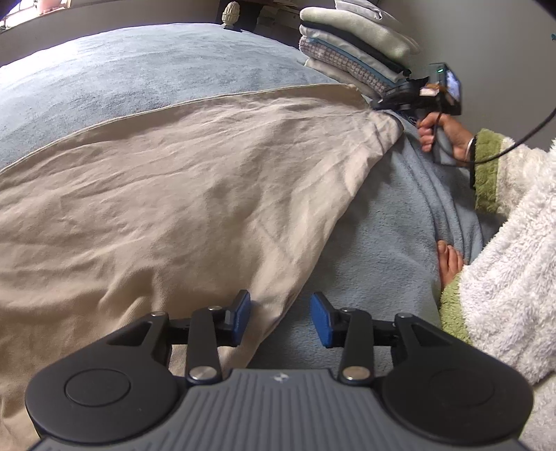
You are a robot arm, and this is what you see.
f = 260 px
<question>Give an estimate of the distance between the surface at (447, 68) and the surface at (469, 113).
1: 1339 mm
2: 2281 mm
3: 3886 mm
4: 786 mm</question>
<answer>1: 1339 mm</answer>
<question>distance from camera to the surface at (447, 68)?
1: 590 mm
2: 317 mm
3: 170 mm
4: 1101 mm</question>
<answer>2: 317 mm</answer>
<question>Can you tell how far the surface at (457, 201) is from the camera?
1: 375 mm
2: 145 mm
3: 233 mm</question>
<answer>1: 375 mm</answer>
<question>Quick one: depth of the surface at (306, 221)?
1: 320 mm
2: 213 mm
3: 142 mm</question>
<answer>2: 213 mm</answer>
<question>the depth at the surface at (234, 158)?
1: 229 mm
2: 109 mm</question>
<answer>1: 229 mm</answer>
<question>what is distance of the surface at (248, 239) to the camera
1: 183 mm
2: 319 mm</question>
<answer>1: 183 mm</answer>
